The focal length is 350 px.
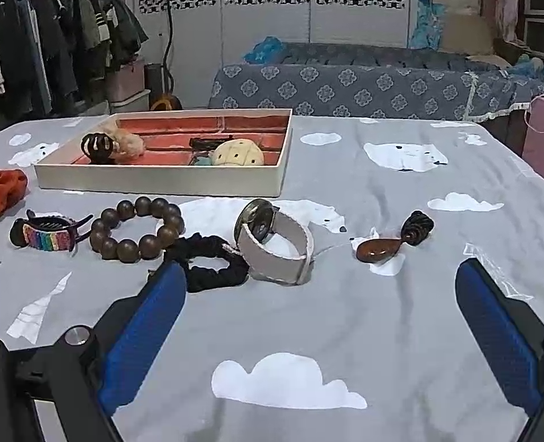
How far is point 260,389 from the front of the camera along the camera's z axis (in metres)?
0.175

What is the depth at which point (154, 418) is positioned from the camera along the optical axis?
6.21 inches

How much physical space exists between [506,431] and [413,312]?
10.2 centimetres

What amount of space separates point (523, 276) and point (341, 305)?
5.73 inches

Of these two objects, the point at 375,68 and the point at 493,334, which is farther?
the point at 375,68

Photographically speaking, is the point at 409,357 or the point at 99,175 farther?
the point at 99,175

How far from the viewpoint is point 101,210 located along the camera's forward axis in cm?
35.7

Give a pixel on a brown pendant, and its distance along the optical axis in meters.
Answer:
[377, 249], 0.269 meters

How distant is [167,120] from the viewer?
0.583 meters

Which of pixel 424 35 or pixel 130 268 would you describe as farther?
pixel 424 35

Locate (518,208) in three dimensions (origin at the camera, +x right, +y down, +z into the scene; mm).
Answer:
(251, -4, 300)

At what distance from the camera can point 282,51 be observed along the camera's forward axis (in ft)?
9.272

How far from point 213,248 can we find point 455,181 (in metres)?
0.279

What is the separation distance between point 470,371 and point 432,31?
3.721 m

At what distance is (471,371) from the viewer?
165mm

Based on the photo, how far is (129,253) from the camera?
0.274 meters

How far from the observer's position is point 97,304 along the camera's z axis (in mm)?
231

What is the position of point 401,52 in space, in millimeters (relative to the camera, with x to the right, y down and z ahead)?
(1198, -1565, 2892)

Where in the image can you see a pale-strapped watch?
(278, 241)
